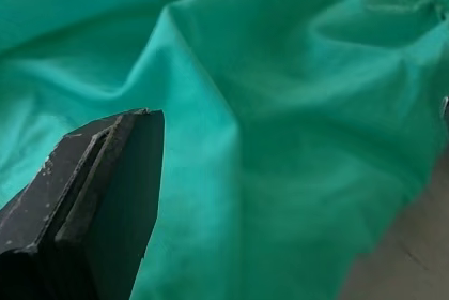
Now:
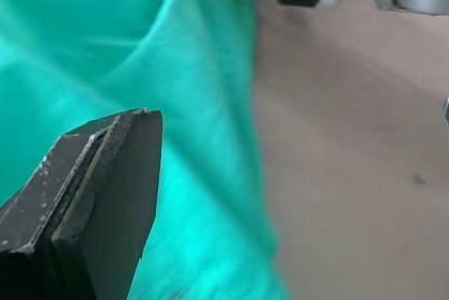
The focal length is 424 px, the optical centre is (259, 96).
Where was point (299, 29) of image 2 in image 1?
out of view
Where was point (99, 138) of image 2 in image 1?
on the gripper
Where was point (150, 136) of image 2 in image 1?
on the gripper
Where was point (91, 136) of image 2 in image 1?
on the gripper
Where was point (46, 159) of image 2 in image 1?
on the gripper
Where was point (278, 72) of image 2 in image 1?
out of view
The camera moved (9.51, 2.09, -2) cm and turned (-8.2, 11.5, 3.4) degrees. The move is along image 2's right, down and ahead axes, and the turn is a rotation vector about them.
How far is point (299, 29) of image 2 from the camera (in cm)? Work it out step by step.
Same point in image 1: out of view, so can't triangulate
Depth: about 31.1 cm
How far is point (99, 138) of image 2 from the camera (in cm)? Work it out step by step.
Same point in image 1: it moves with the camera, so can't triangulate
Depth: about 7.2 cm
